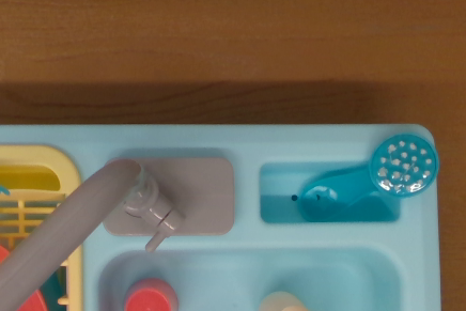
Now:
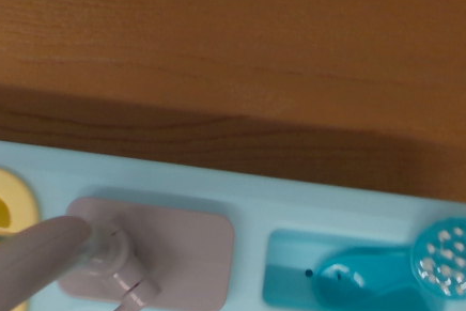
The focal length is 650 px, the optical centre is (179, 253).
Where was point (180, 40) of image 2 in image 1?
[163, 24]
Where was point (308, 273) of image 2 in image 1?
[293, 197]
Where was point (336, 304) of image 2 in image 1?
[318, 217]
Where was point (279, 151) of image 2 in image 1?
[257, 105]
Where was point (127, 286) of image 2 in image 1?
[160, 217]
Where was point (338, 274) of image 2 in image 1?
[317, 194]
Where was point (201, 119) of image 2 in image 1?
[190, 87]
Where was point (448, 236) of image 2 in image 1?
[394, 148]
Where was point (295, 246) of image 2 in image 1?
[281, 177]
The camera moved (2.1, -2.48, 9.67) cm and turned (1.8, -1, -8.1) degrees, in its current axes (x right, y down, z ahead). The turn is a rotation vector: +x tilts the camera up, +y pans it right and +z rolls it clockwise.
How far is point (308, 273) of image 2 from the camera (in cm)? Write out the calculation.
Same point in image 1: (293, 197)
Lens distortion: small
Without the rotation = (293, 197) rotated by (-1.8, 1, 8.1) degrees = (310, 235)
Shift in y = 235 − 273 = -38 px
Pixels from centre = 235 − 253 = -18 px
Depth = (focal length × move down − pixels from centre × move ahead) ÷ shift = (650 × (-2.48) − (-18) × 9.67) ÷ (-38) = (-1612 − (-174.06)) ÷ (-38) = -1437.94 ÷ (-38) = 37.8 cm
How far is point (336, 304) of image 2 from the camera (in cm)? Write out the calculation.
Same point in image 1: (318, 217)
Lens distortion: small
Without the rotation = (318, 217) rotated by (-1.8, 1, 8.1) degrees = (332, 258)
Shift in y = 258 − 304 = -46 px
Pixels from centre = 258 − 253 = 5 px
Depth = (focal length × move down − pixels from centre × move ahead) ÷ shift = (650 × (-2.48) − 5 × 9.67) ÷ (-46) = (-1612 − 48.35) ÷ (-46) = -1660.35 ÷ (-46) = 36.1 cm
